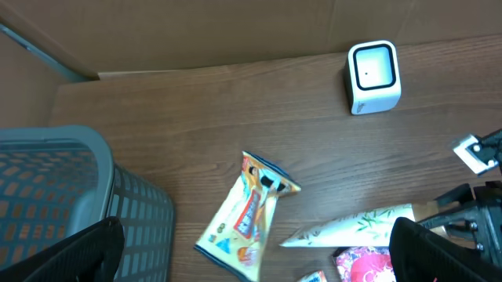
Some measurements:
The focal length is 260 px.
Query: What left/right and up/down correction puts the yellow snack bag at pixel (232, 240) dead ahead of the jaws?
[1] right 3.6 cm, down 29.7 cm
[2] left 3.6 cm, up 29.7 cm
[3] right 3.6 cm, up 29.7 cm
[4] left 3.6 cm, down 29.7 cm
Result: [4] left 3.6 cm, down 29.7 cm
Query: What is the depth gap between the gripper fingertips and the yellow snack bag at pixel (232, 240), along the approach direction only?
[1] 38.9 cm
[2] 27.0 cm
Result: [2] 27.0 cm
